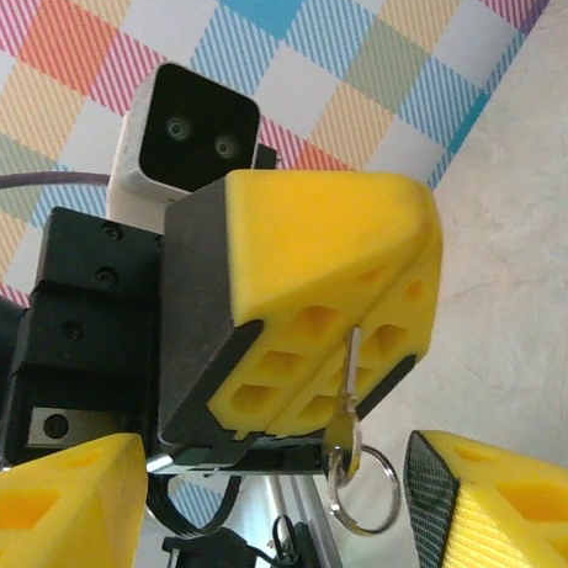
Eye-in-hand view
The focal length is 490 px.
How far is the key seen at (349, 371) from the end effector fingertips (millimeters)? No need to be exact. 22
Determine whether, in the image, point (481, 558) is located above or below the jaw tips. below
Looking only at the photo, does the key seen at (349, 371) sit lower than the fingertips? no
